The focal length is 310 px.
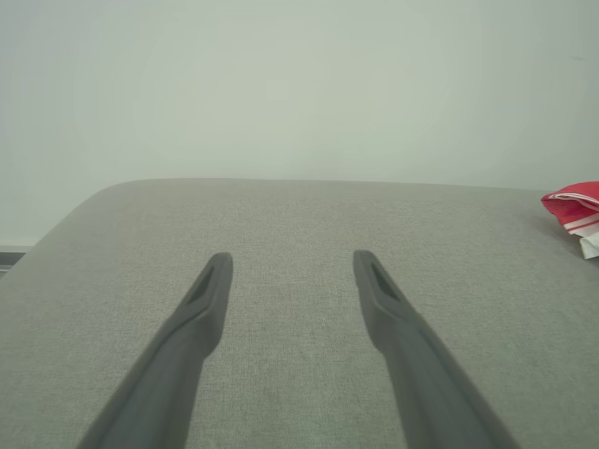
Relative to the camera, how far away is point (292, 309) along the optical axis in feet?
0.906

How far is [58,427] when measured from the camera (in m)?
0.190

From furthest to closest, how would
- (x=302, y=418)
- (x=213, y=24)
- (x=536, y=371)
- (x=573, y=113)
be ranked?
(x=573, y=113) → (x=213, y=24) → (x=536, y=371) → (x=302, y=418)

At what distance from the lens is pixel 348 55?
62.0 centimetres

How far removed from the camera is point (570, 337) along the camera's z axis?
0.268 meters

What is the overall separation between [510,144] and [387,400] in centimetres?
72.7

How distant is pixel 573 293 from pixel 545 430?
17.3 cm

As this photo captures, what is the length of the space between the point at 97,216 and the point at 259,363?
12.65 inches

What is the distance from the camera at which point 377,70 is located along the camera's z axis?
635 mm

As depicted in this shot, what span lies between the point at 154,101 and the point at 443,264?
647 millimetres

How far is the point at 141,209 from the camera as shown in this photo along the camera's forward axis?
0.425m

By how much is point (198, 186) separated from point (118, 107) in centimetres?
34.1

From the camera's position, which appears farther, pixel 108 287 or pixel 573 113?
pixel 573 113

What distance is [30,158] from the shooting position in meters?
0.714

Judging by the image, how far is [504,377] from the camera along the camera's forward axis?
236 mm

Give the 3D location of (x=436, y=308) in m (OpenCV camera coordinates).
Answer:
(0.131, 0.080, 0.286)

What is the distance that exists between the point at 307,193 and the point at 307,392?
31.7 cm

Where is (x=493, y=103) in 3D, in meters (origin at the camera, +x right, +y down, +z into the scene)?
(0.426, -0.266, 0.666)

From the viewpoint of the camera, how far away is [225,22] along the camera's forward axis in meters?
0.588

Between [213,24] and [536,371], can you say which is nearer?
[536,371]

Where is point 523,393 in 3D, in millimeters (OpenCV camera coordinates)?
(177, 133, 227)

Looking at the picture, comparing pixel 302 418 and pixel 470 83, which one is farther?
pixel 470 83

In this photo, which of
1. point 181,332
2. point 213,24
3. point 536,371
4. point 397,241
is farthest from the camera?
point 213,24
